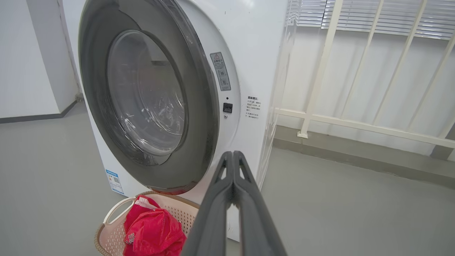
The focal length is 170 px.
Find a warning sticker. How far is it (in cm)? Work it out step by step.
Position in the image: (217, 57)
Endpoints: (215, 52), (226, 90)
Span in pixels = sqrt((226 - 215)^2 + (90 - 52)^2) = 40 px
True span: about 8.4 cm
Depth = focal length * true span / span in pixels = 170 * 8.4 / 40 = 35.7 cm
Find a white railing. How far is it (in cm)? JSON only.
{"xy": [406, 133], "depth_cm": 99.9}
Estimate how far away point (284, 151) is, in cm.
114.3
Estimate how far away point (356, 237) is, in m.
0.61
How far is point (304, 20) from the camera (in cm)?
98.1
